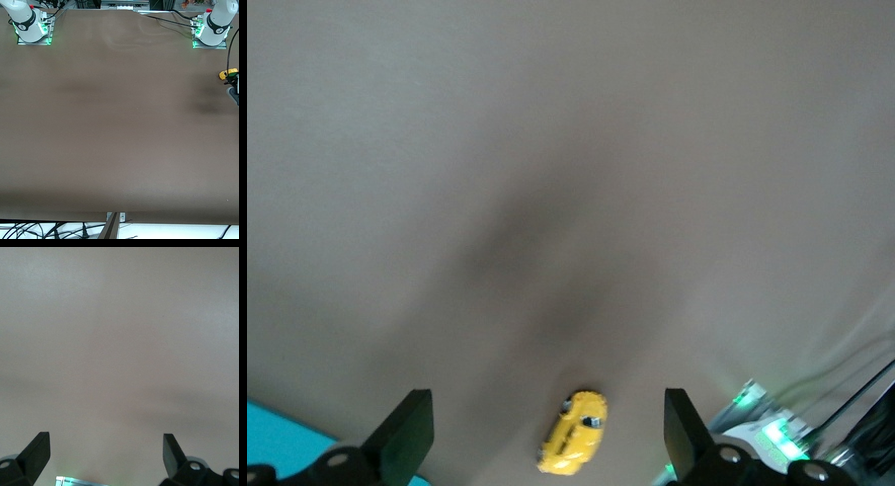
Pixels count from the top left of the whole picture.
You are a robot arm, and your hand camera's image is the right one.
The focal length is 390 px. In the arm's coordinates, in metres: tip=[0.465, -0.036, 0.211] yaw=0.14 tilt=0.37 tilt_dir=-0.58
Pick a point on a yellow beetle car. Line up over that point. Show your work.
Yellow beetle car: pixel (573, 434)
Where the gripper would land: (497, 244)
Offset right in the picture: about 0.060 m
Offset up in the picture: about -0.210 m
Picture right, in the arm's axes = (cos(yaw), sin(yaw)) = (cos(0.14), sin(0.14)) = (0.990, 0.140)
Picture up, in the arm's axes = (-sin(yaw), cos(yaw)) = (-0.140, 0.990)
Move = offset right * picture right + offset up * picture up = 0.060 * (0.990, 0.140) + (-0.210) * (-0.140, 0.990) = (0.089, -0.200) m
New position = tip + move = (0.465, -0.036) + (0.089, -0.200) = (0.554, -0.236) m
Length of the move = sqrt(0.089^2 + (-0.200)^2) = 0.219 m
Lined up before moving (within 0.02 m)? 0.219 >= 0.02, so no
